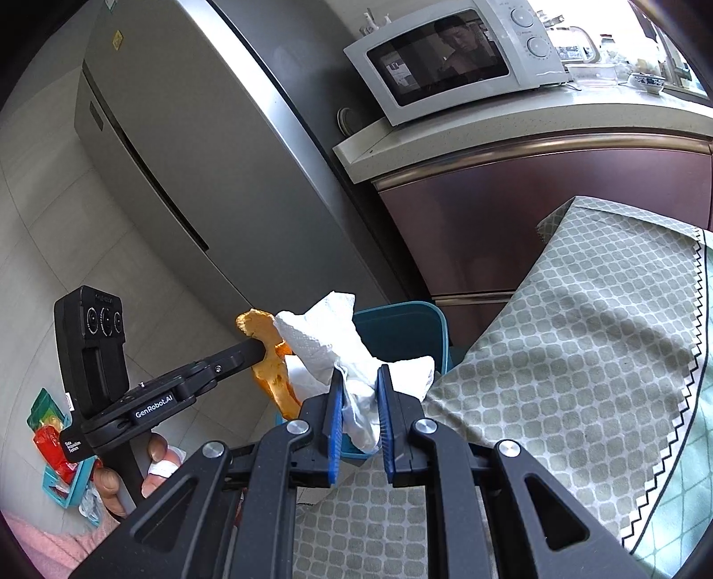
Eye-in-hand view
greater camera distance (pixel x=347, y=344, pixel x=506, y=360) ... pixel x=506, y=360
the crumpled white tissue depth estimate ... 0.12 meters
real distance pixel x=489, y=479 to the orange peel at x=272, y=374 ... 0.17 meters
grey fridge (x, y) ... x=200, y=156
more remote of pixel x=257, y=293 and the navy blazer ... no navy blazer in this image
